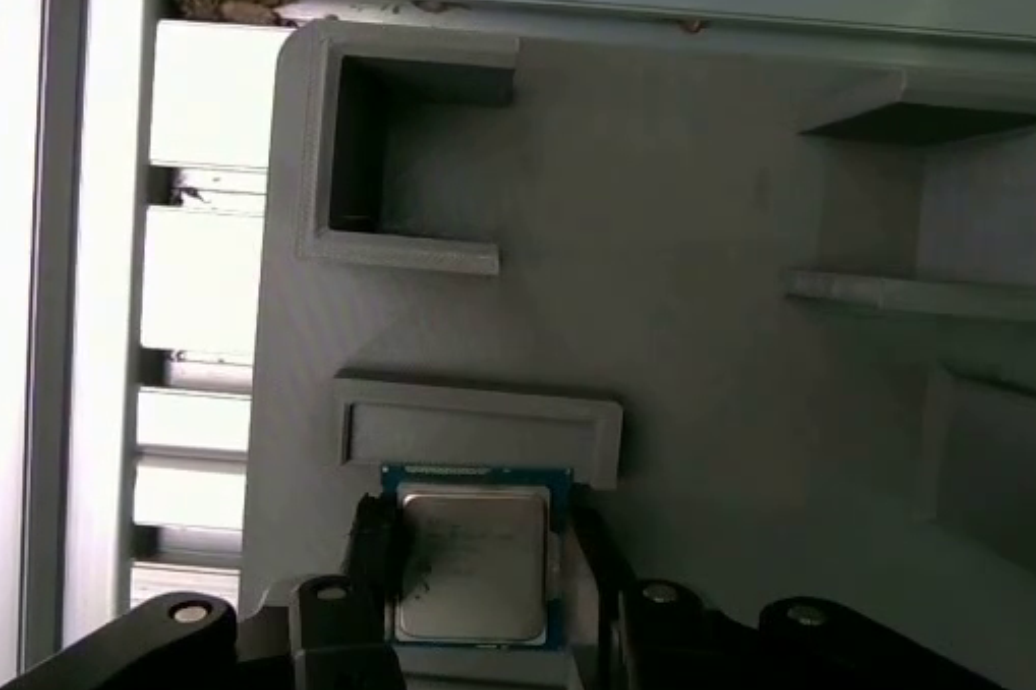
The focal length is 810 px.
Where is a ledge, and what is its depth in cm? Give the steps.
Location: (479, 434)
Edge pixels: (335, 416), (616, 443)
Size in the image = √((616 - 335)² + (443 - 416)²) = 282 px
True size ≈ 5.6 cm
Distance = focal length × true size / size in the image = 810 × 5.6 / 282 = 16.1 cm
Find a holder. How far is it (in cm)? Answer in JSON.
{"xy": [711, 285], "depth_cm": 16.6}
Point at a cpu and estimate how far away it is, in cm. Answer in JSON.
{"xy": [471, 564], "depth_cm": 15.6}
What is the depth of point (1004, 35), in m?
0.170
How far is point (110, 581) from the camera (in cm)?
18.1
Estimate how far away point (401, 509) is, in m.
0.156
